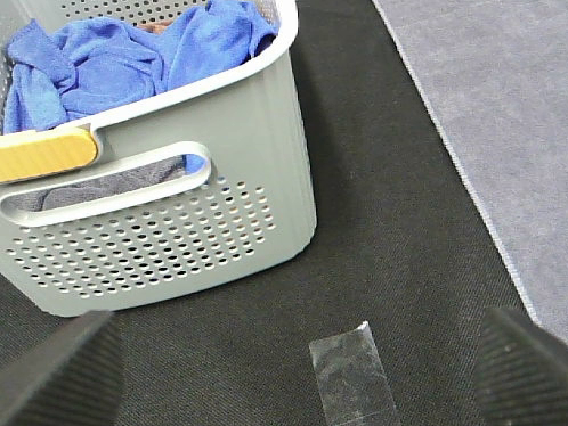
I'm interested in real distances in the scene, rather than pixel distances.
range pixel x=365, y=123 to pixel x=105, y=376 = 0.439m
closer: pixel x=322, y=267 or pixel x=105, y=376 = Pixel x=105, y=376
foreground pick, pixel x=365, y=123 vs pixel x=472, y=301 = Pixel x=472, y=301
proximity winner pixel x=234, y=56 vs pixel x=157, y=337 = Pixel x=157, y=337
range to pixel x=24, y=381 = 0.088m
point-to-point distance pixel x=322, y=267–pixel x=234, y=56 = 0.210m
